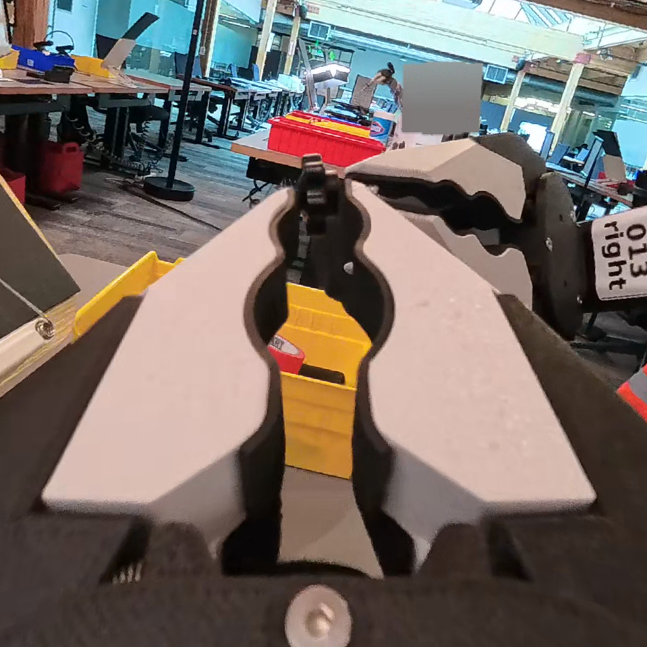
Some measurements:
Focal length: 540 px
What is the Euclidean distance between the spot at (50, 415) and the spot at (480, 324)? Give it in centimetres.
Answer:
approx. 6.5 centimetres
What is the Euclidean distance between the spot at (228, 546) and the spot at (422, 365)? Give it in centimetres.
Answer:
approx. 36.4 centimetres
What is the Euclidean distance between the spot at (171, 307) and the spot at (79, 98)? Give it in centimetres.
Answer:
approx. 386.4 centimetres
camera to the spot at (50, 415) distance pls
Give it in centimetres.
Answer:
approx. 7.6 centimetres
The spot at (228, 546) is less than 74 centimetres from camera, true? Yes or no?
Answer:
yes
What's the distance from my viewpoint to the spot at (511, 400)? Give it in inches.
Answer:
approx. 3.1 inches
